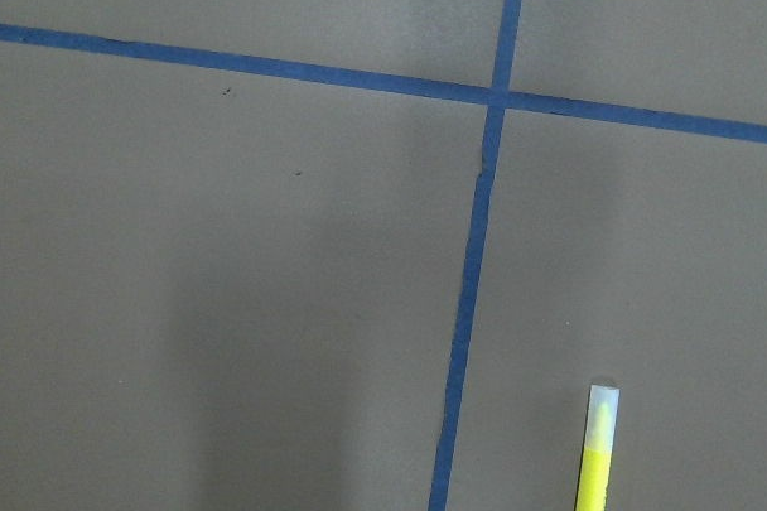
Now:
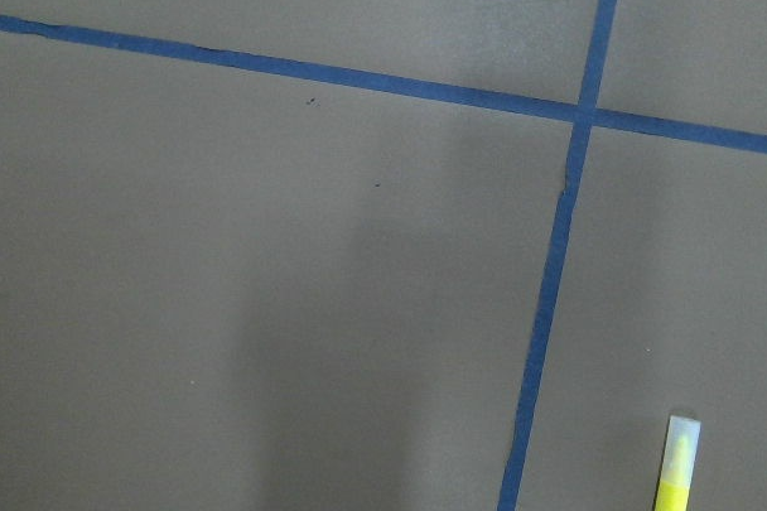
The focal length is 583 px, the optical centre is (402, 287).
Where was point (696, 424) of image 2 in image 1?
[615, 392]
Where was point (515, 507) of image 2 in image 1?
[448, 483]
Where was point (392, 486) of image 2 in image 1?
[328, 471]
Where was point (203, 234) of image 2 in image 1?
[123, 230]
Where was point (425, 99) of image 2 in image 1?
[342, 86]
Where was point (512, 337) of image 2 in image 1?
[438, 318]
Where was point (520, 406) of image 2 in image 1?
[449, 385]
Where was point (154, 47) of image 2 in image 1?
[61, 40]
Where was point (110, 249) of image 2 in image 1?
[26, 250]
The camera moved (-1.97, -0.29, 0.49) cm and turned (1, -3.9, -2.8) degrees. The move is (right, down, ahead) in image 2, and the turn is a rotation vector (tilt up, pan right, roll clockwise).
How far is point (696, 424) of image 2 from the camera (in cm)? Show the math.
Match in image 1: (615, 392)
Lens distortion: small
Corrected for the turn = (615, 392) rotated by (-1, 3.9, 2.8) degrees = (656, 417)
Parallax in x = 656 - 696 = -40 px
Pixels from centre = 656 - 402 = 254 px
Depth = (focal length * move right - pixels from centre * move ahead) / parallax = (583 * (-1.97) - 254 * 0.49) / (-40) = (-1148.51 - 124.46) / (-40) = -1272.97 / (-40) = 31.8 cm
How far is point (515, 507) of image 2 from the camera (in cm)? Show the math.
Match in image 1: (448, 483)
Lens distortion: small
Corrected for the turn = (448, 483) rotated by (-1, 3.9, 2.8) degrees = (479, 499)
Parallax in x = 479 - 515 = -36 px
Pixels from centre = 479 - 402 = 77 px
Depth = (focal length * move right - pixels from centre * move ahead) / parallax = (583 * (-1.97) - 77 * 0.49) / (-36) = (-1148.51 - 37.73) / (-36) = -1186.24 / (-36) = 33.0 cm
